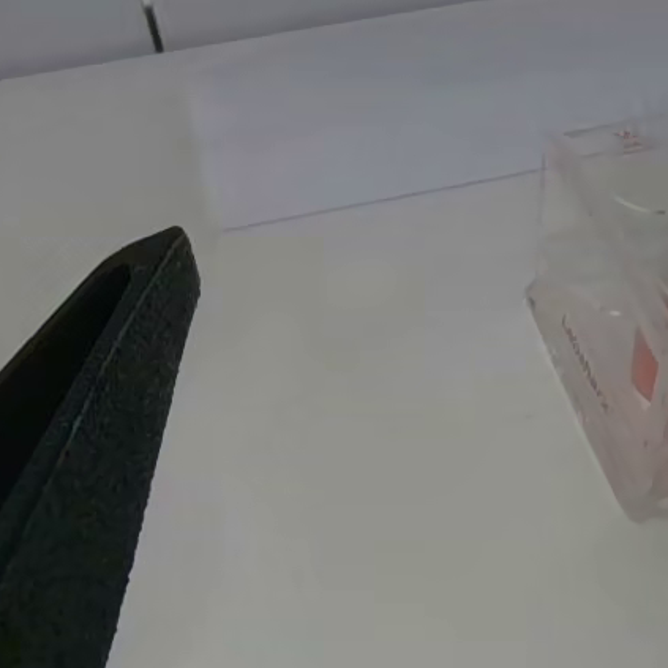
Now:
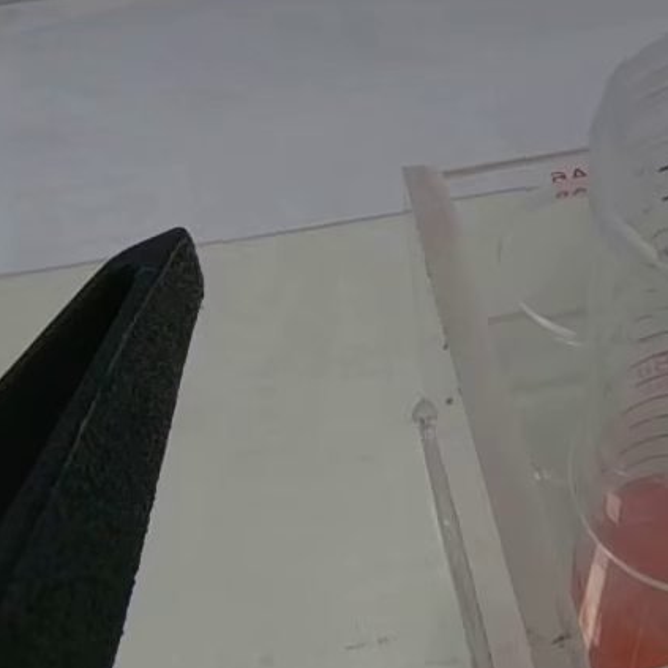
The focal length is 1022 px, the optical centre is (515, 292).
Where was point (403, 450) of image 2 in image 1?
[522, 316]
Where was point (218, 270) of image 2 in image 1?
[381, 218]
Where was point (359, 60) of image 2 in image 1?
[445, 80]
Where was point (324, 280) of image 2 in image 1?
[451, 221]
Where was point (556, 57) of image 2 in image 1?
[579, 73]
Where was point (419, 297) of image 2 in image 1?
[515, 228]
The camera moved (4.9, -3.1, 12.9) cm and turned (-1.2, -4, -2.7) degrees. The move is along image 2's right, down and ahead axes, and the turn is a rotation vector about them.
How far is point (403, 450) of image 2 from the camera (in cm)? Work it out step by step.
In image 1: (522, 316)
Lens distortion: small
Without the rotation = (522, 316) rotated by (1.2, 4, 2.7) degrees = (593, 297)
Parallax in x = 593 - 403 = 190 px
Pixels from centre = 593 - 515 = 78 px
Depth = (focal length · move right - pixels from centre · move ahead) / parallax = (1022 · 4.9 - 78 · 12.9) / 190 = (5007.8 - 1006.2) / 190 = 4001.6 / 190 = 21.1 cm
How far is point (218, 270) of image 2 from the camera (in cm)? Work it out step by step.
In image 1: (381, 218)
Lens distortion: small
Without the rotation = (381, 218) rotated by (1.2, 4, 2.7) degrees = (457, 192)
Parallax in x = 457 - 218 = 239 px
Pixels from centre = 457 - 515 = -58 px
Depth = (focal length · move right - pixels from centre · move ahead) / parallax = (1022 · 4.9 - (-58) · 12.9) / 239 = (5007.8 - (-748.2)) / 239 = 5756 / 239 = 24.1 cm
